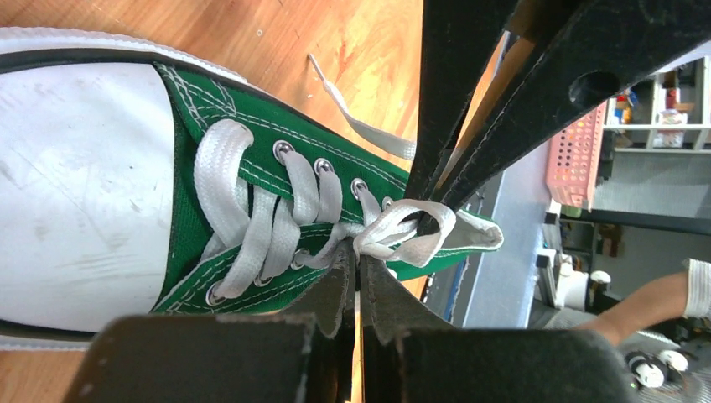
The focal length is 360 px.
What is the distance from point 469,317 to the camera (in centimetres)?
44.4

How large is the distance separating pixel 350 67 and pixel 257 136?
0.116m

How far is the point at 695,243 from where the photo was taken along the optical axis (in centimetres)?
373.7

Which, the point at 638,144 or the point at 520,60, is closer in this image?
the point at 520,60

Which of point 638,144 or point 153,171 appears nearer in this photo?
point 153,171

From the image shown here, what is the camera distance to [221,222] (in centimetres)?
10.4

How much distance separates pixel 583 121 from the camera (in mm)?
789

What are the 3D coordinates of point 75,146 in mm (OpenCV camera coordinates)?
(-63, -13, 78)

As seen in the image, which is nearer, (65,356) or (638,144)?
(65,356)

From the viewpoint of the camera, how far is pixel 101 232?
0.083 metres

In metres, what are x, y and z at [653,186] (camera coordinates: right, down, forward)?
(3.229, -0.203, 3.962)

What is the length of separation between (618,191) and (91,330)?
16.492 ft

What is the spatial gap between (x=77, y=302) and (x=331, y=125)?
0.150 meters

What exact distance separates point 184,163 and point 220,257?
2.8 cm

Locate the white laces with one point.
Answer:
[403,239]

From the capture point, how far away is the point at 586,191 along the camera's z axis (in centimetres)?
76.6

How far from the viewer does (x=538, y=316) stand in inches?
35.93

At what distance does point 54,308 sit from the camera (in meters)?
0.080
